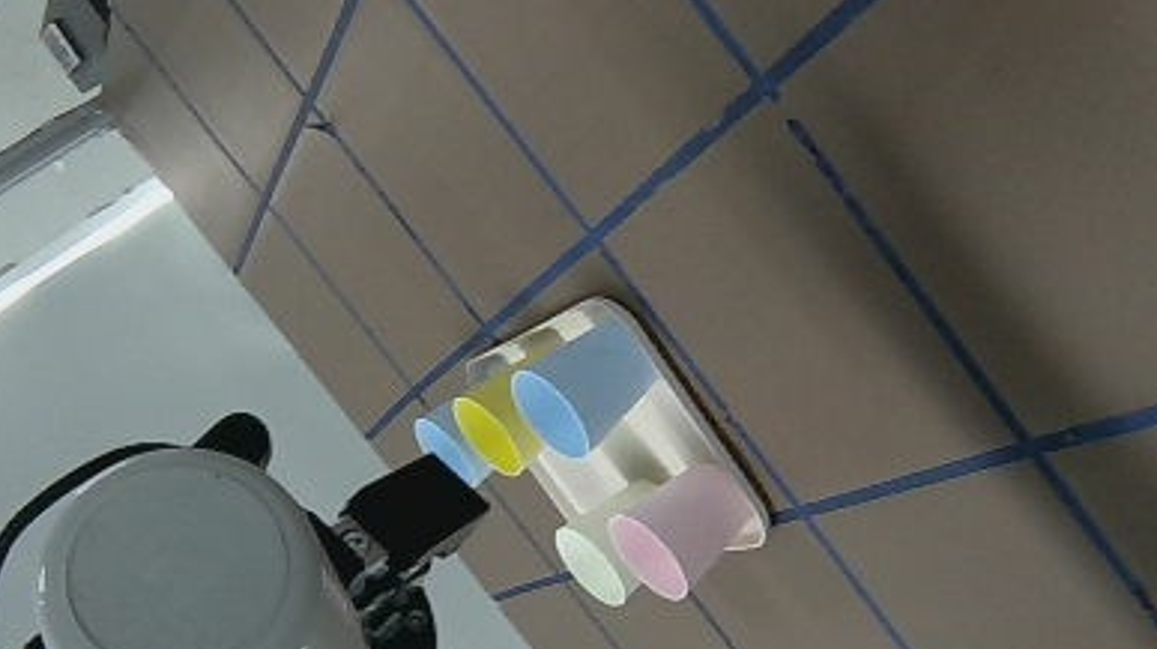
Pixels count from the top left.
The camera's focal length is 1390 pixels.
Query: Where along the depth axis is the pink cup near x=683, y=524, counting from the camera in cm?
Result: 97.8 centimetres
Query: 10 centimetres wide hole, the pink cup near x=683, y=524 pass or not
Result: yes
Query: Let's figure out how wide the blue cup near x=572, y=396 is. Measure in cm.
Result: 6.6 centimetres
Query: Determine the length of the blue cup near x=572, y=396. Measure in cm.
Result: 10.4 centimetres
Query: how long the pink cup near x=683, y=524 is in cm?
Result: 10.1 centimetres
